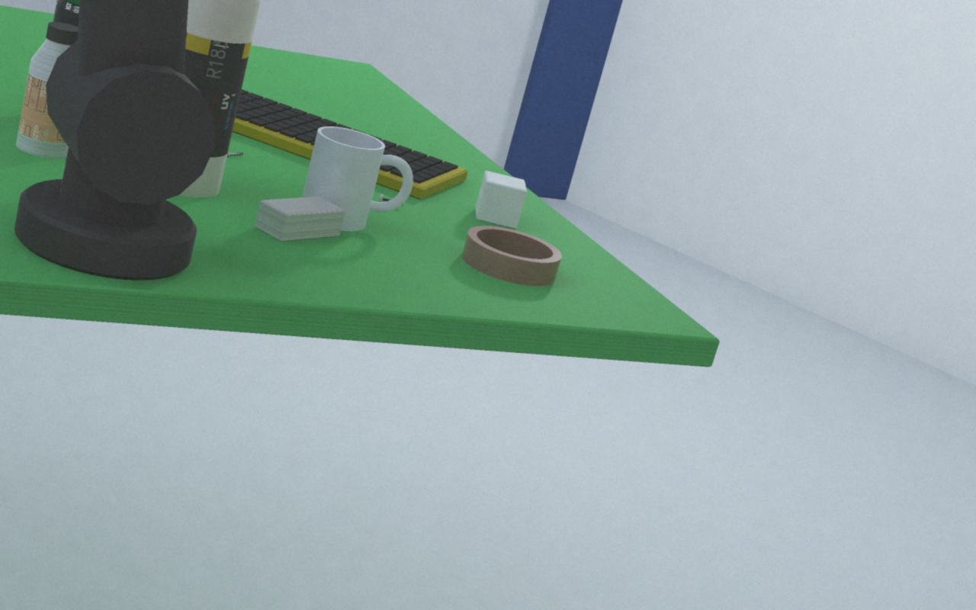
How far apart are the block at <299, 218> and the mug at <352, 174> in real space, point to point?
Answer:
Straight line: 0.08 metres.
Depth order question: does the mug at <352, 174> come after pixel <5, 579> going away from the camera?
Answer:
no
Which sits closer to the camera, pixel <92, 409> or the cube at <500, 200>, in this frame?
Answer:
The cube at <500, 200> sits closer.
